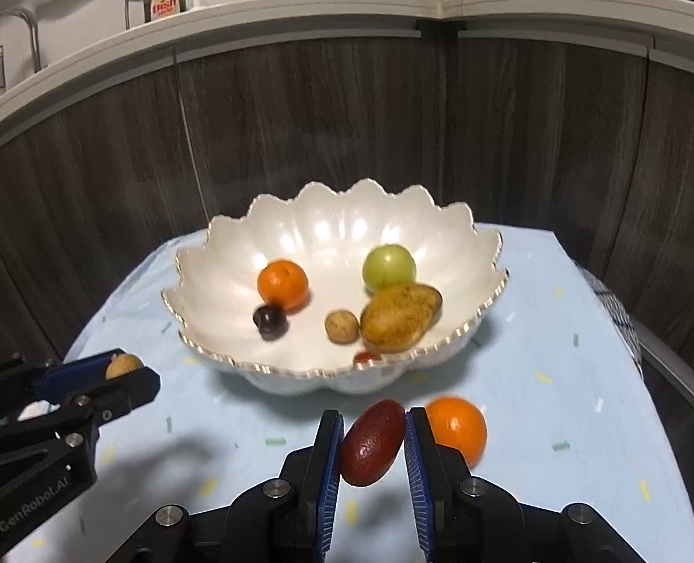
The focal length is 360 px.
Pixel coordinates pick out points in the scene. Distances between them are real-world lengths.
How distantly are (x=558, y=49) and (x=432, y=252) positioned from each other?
322 mm

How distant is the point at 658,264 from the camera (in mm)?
290

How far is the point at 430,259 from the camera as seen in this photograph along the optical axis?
35.3 centimetres

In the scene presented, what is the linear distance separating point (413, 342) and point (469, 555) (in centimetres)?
20.6

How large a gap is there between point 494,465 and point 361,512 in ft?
0.285

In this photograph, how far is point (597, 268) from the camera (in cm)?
38.1

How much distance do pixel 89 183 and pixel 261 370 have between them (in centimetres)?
47.9

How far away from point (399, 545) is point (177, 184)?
54.2cm

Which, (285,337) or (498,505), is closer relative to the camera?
(498,505)

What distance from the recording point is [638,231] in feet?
1.010

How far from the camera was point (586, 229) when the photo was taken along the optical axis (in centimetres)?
38.6

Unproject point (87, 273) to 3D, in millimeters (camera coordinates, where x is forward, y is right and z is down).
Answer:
(499, -445, -28)

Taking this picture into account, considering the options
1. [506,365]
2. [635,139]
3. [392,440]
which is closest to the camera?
[392,440]

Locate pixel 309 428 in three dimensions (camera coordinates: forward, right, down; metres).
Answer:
(0.228, -0.027, 0.098)

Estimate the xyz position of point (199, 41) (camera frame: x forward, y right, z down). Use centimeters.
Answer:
(40.1, -21.5, -35.2)

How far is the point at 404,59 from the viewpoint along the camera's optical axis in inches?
20.60

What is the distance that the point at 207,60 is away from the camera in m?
0.423

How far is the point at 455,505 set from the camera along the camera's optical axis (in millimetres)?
68

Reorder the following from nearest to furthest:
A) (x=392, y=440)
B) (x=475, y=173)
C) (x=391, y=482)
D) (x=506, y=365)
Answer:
1. (x=392, y=440)
2. (x=391, y=482)
3. (x=506, y=365)
4. (x=475, y=173)

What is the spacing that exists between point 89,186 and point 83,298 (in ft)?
0.662

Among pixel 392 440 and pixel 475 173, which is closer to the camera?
pixel 392 440

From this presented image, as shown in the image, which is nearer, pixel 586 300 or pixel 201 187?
pixel 586 300

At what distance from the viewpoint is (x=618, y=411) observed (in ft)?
0.637
